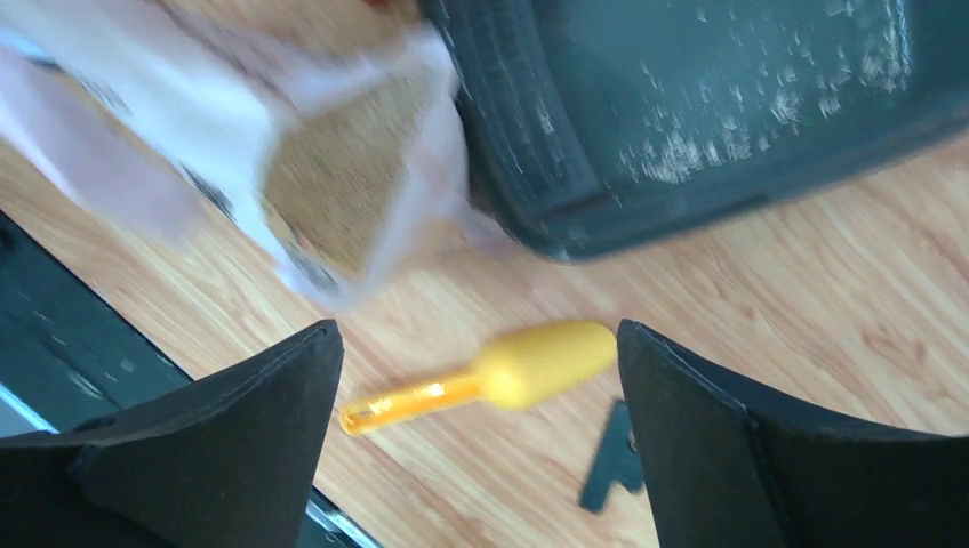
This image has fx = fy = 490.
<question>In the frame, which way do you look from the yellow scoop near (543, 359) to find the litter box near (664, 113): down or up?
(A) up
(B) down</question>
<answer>A</answer>
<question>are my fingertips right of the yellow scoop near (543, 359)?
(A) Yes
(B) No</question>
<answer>B</answer>
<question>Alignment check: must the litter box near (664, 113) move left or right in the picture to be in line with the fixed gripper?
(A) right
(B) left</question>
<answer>B</answer>
